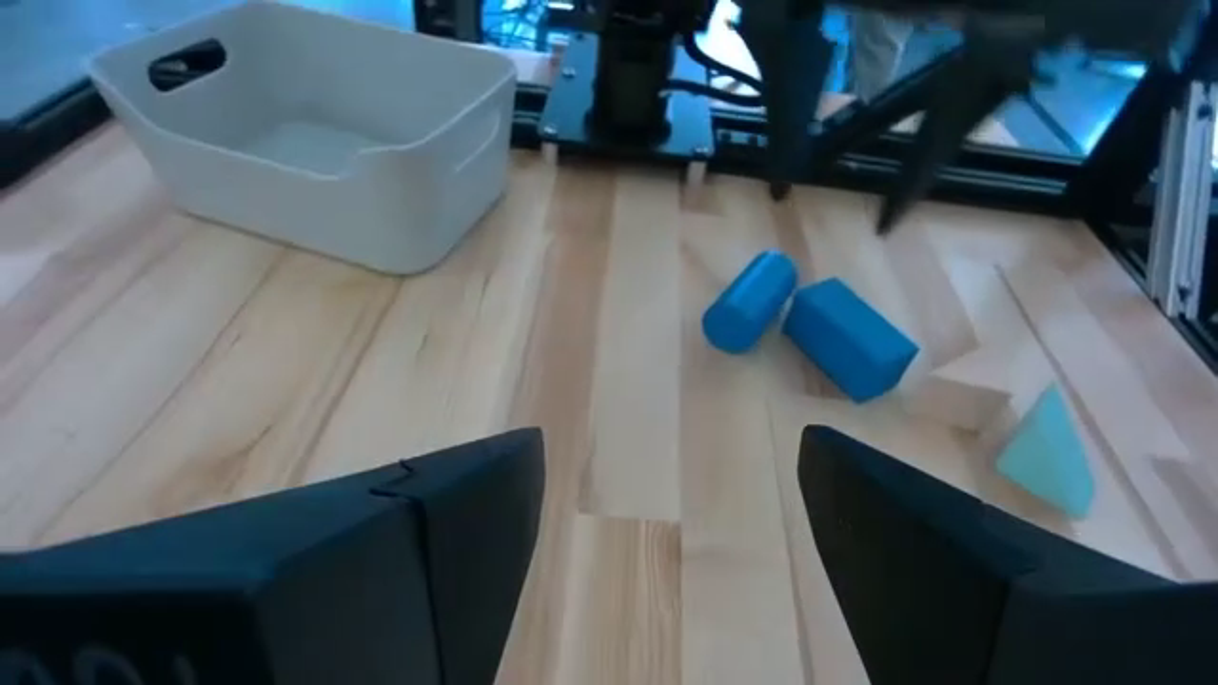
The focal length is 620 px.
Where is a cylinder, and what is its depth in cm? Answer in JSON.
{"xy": [746, 307], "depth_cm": 31.7}
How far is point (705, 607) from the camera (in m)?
0.231
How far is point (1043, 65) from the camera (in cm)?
19.9
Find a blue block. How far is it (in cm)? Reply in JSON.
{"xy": [840, 332], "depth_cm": 31.3}
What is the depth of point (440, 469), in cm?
8.1
